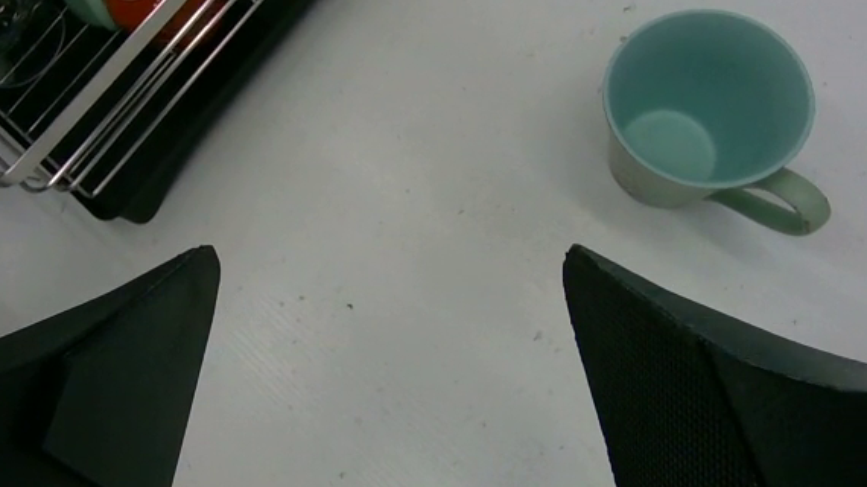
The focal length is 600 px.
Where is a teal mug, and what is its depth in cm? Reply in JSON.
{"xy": [708, 110], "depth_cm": 39.3}
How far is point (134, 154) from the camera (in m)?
0.439
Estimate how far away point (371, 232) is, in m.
0.447
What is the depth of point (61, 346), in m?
0.083
